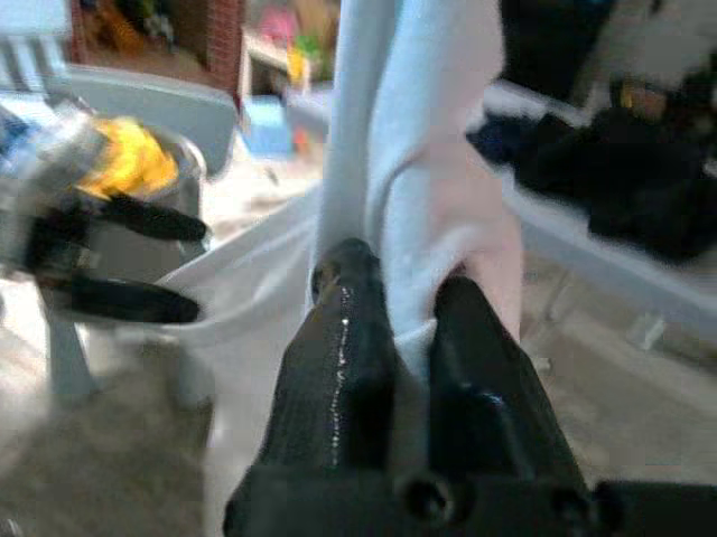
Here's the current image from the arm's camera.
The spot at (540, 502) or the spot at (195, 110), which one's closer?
The spot at (540, 502)

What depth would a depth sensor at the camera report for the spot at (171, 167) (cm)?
80.4 centimetres

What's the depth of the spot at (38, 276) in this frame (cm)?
24.9 centimetres

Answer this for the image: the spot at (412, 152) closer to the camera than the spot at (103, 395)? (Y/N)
Y

